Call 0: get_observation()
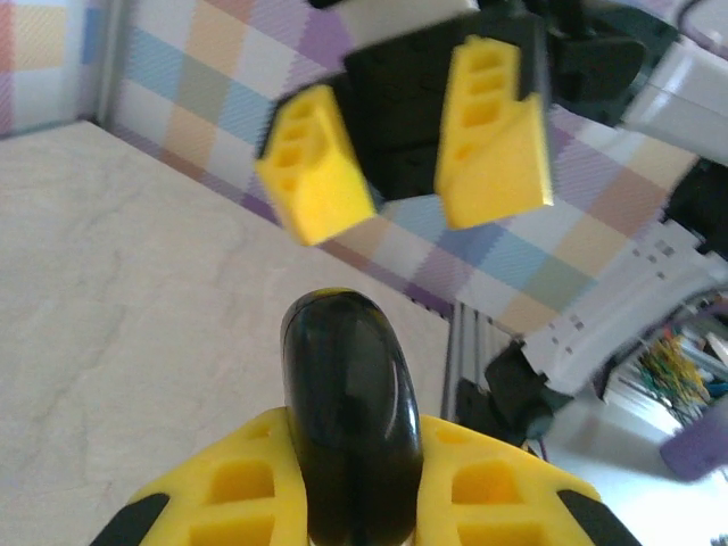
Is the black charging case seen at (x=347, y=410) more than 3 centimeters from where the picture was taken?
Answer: yes
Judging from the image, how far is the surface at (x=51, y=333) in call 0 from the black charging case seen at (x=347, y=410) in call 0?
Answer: about 47.0 centimeters
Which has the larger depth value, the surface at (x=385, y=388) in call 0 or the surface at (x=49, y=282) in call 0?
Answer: the surface at (x=49, y=282) in call 0
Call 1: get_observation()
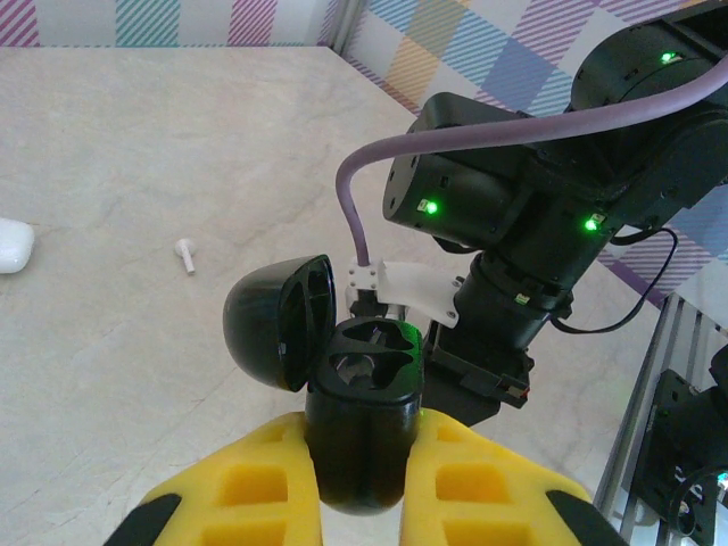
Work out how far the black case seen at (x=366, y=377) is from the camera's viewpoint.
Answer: about 8.2 centimeters
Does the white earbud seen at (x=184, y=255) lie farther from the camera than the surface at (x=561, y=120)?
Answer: yes
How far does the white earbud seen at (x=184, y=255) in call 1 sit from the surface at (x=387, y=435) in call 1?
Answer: about 32.6 centimeters
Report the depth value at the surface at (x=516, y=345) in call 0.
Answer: about 52.3 centimeters
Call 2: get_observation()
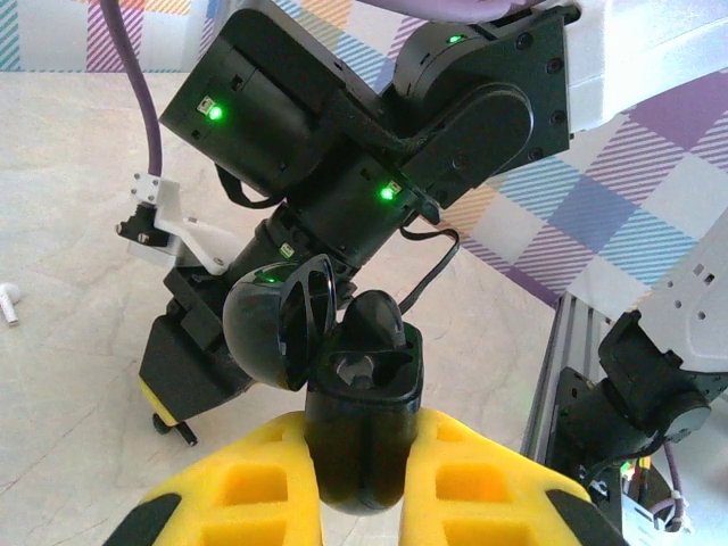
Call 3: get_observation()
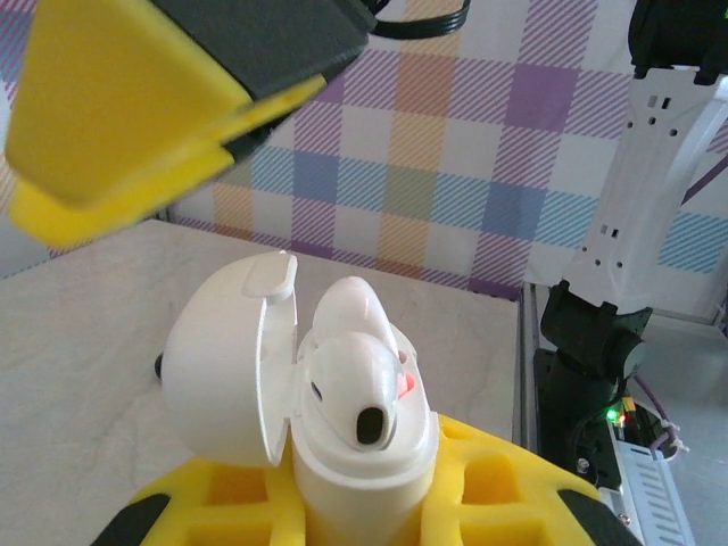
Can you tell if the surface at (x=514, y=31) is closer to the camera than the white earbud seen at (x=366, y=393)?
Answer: no
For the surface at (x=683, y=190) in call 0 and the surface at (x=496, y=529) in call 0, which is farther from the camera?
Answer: the surface at (x=683, y=190) in call 0
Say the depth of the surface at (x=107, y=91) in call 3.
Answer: about 7.0 centimeters
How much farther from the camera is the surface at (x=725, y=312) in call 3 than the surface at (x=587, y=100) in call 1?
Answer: 44.1 centimeters
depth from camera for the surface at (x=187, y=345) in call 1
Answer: about 31.9 centimeters
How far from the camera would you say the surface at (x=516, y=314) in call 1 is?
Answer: about 26.3 centimeters
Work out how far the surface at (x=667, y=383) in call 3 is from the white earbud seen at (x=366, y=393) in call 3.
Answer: about 63.4 centimeters
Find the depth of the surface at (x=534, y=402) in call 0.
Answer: about 48.7 centimeters
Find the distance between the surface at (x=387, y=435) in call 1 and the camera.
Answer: about 7.2 centimeters
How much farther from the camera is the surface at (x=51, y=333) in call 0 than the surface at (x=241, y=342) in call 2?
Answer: 35.4 centimeters
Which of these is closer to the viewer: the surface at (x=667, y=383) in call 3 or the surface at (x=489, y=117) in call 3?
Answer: the surface at (x=667, y=383) in call 3
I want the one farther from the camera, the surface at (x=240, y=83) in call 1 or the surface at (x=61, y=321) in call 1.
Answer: the surface at (x=240, y=83) in call 1
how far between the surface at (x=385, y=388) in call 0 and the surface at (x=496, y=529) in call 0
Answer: about 2.3 centimeters
